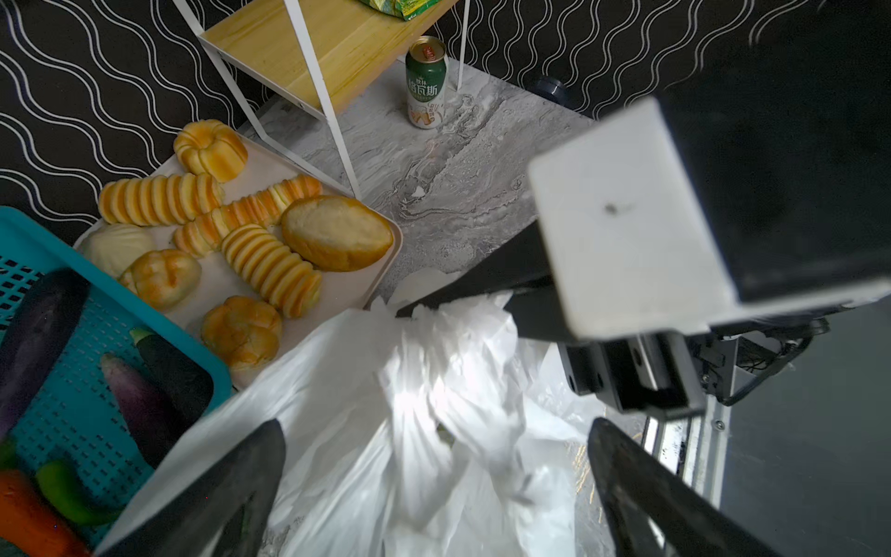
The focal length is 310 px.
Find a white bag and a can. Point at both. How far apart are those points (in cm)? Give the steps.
White bag: at (388, 461), depth ≈ 9.2 cm
Can: at (425, 59), depth ≈ 44.2 cm
Offset in the image plane ≈ 32.2 cm
Depth offset = 44.2 − 9.2 = 35.0 cm
Straight-line distance = √(offset in the image plane² + depth offset²) = √(32.2² + 35.0²) = 47.6 cm
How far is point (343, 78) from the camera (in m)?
0.349
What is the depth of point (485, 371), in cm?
9.4
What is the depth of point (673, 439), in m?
0.374
